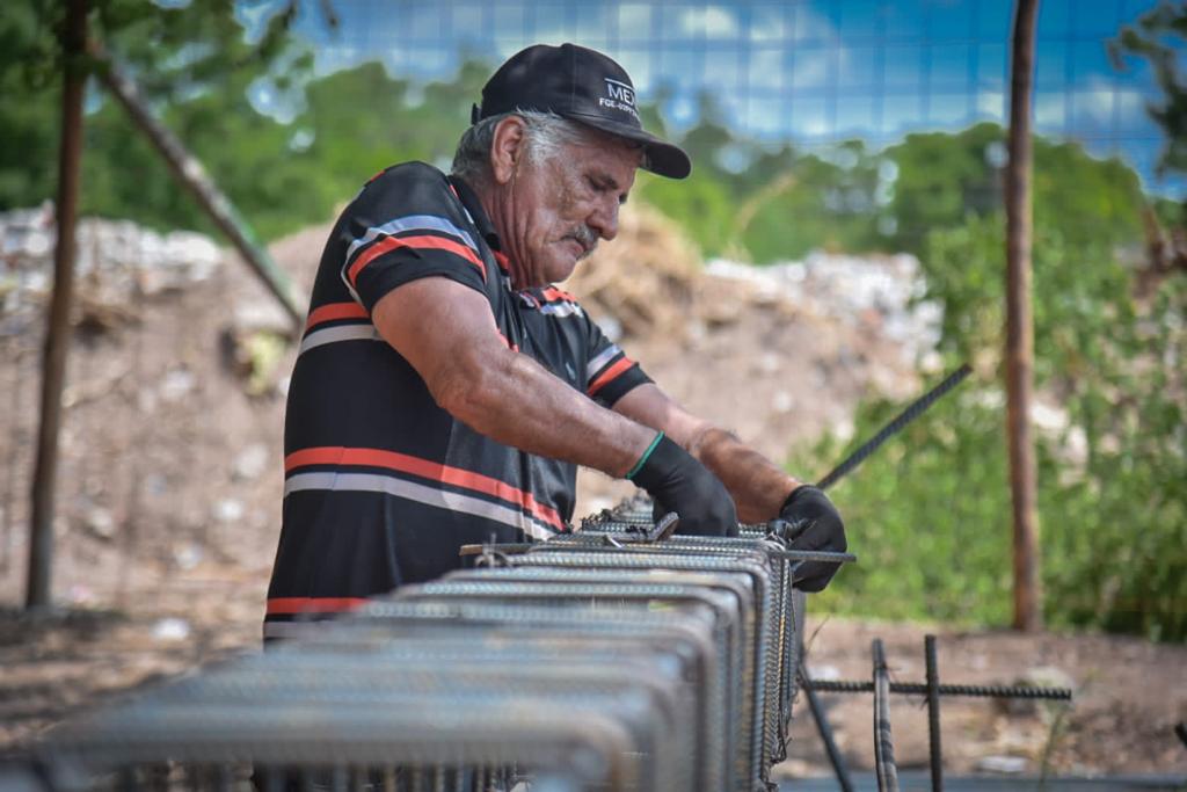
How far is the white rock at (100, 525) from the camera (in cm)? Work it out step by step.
Edges: (100, 507), (100, 539)
Physical size ≈ 21.0 cm
Apparent size = 539 − 507 = 32 px
Focal length ≈ 1500 px
Distance = focal length × physical size ÷ apparent size = 1500 × 21.0 ÷ 32 = 984.4 cm
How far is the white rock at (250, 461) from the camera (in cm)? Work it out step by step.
Edges: (233, 462), (268, 462)
Physical size ≈ 23.6 cm
Apparent size = 268 − 233 = 35 px
Distance = focal length × physical size ÷ apparent size = 1500 × 23.6 ÷ 35 = 1011.4 cm
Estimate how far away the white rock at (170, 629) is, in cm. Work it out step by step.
Edges: (151, 629), (190, 629)
Physical size ≈ 19.3 cm
Apparent size = 190 − 151 = 39 px
Distance = focal length × physical size ÷ apparent size = 1500 × 19.3 ÷ 39 = 742.3 cm
